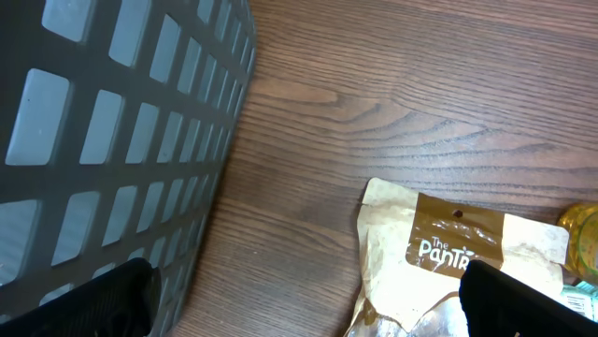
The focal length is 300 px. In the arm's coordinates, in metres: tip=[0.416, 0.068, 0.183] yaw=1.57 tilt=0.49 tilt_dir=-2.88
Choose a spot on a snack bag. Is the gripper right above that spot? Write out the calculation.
Snack bag: pixel (448, 245)
Going straight down, the gripper lands at: (327, 209)
Offset right in the image: about 0.097 m
Offset up in the image: about -0.023 m
Image right, in the arm's axes = (cos(yaw), sin(yaw)) = (cos(1.57), sin(1.57)) = (0.001, 1.000)
Image up, in the arm's axes = (-sin(yaw), cos(yaw)) = (-1.000, 0.001)
Move = offset right * image right + offset up * image up = 0.097 * (0.001, 1.000) + (-0.023) * (-1.000, 0.001) = (0.023, 0.097) m
Goal = tip + move = (0.416, 0.068) + (0.023, 0.097) = (0.439, 0.165) m
Length of the move = sqrt(0.023^2 + 0.097^2) = 0.100 m
Lined up (within 0.02 m)? 0.100 >= 0.02, so no
